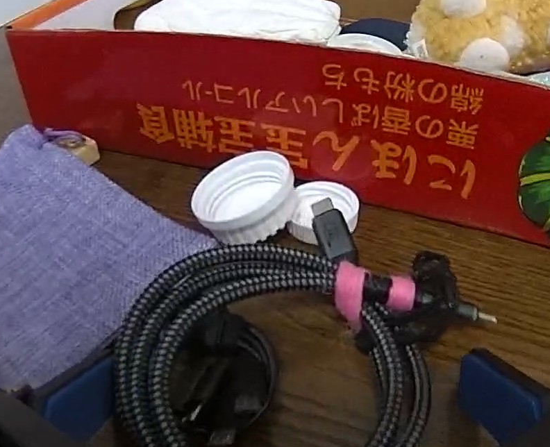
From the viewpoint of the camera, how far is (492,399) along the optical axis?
0.359ft

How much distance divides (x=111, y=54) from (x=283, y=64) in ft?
0.274

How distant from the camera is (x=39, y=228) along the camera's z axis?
0.691ft

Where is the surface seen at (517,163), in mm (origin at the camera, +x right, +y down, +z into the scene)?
(89, -22, 174)

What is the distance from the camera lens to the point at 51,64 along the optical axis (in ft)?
0.775

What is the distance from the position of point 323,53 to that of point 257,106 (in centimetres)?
3.9

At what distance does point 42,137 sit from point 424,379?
21.2 cm

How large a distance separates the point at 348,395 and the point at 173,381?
5.4 cm

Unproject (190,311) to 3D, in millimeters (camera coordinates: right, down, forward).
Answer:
(-22, 23, 134)

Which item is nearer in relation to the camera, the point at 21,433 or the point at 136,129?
the point at 21,433

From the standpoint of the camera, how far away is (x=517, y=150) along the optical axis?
0.561 feet

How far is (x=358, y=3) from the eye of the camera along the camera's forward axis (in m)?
0.379

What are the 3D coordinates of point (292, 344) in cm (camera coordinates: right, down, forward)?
(0.5, 4.0, 16.6)

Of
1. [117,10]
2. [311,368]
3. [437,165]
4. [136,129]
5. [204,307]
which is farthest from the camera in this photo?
[117,10]

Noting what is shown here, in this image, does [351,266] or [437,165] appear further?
[437,165]

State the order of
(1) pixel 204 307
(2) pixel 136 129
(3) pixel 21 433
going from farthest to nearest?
1. (2) pixel 136 129
2. (1) pixel 204 307
3. (3) pixel 21 433

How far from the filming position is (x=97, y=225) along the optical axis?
209 mm

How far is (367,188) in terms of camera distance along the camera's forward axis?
0.694 ft

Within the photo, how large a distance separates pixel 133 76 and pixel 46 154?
0.191 ft

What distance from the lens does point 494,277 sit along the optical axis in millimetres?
183

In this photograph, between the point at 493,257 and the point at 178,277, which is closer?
the point at 178,277

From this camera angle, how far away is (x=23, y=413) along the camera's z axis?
76mm

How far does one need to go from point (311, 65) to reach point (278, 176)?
0.144 feet
